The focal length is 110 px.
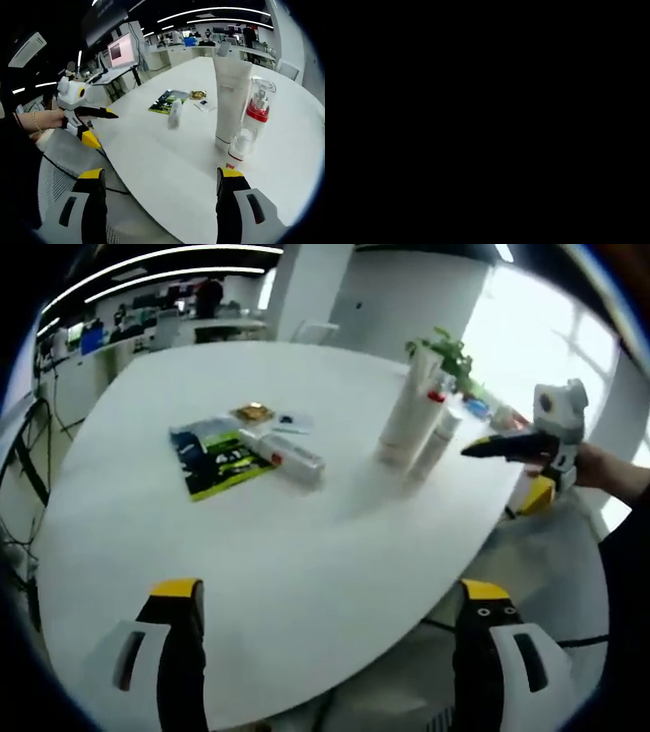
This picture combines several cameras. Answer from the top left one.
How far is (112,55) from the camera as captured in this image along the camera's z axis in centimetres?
71.2

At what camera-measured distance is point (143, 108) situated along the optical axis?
430 millimetres

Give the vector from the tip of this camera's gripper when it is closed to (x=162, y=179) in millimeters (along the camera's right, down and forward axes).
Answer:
(-7, 63, 77)

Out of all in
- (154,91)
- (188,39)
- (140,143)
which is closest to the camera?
(140,143)

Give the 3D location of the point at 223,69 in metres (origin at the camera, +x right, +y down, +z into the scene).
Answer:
(0.088, -0.075, 0.119)

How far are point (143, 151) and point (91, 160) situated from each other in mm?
165

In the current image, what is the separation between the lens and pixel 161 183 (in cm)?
19.9

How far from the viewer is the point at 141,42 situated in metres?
3.251

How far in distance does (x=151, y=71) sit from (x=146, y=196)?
3899 millimetres

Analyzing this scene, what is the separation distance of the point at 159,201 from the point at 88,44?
3.809 ft

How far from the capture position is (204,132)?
0.866 ft

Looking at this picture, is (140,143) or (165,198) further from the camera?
(140,143)

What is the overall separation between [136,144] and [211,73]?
56.3 centimetres

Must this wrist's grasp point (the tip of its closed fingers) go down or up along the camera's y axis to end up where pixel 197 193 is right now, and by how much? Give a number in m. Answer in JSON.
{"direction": "down", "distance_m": 0.077}

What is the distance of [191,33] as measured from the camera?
12.233 ft

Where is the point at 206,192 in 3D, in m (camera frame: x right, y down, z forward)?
(0.085, 0.130, 0.159)

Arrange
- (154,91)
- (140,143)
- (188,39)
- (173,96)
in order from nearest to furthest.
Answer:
1. (140,143)
2. (173,96)
3. (154,91)
4. (188,39)

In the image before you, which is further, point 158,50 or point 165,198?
point 158,50

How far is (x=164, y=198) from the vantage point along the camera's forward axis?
0.171m

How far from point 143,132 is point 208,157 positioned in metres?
0.201

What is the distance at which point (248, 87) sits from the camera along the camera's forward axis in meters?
0.104

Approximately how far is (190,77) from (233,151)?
0.532m

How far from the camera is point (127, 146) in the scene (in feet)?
0.992

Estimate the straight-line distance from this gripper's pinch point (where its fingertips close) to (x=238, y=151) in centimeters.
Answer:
9.2

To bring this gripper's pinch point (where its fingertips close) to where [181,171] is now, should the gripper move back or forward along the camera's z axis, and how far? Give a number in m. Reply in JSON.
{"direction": "forward", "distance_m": 0.079}

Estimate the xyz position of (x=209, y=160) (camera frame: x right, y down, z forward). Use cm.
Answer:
(10.5, 8.1, 20.6)

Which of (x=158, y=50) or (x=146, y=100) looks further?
(x=158, y=50)
